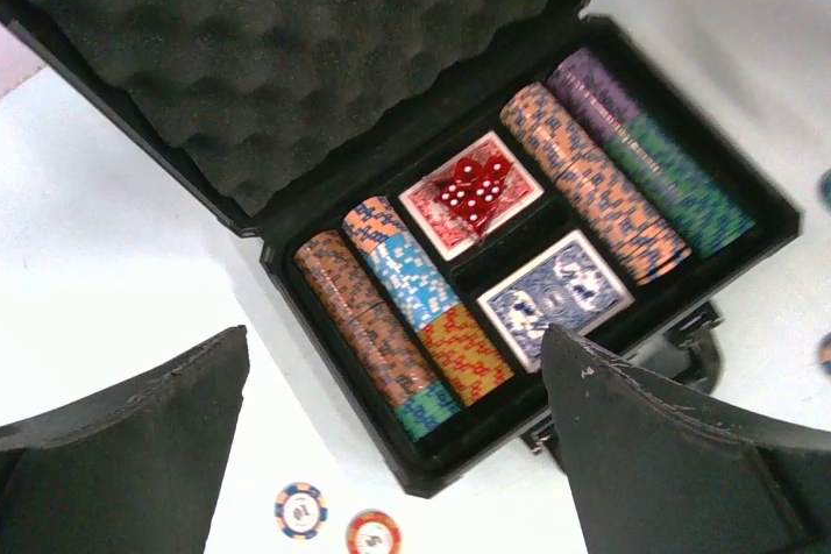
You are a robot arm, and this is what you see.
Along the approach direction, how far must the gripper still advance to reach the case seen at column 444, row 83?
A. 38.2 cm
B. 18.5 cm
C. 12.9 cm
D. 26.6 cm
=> D.
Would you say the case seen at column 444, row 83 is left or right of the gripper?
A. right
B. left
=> A.
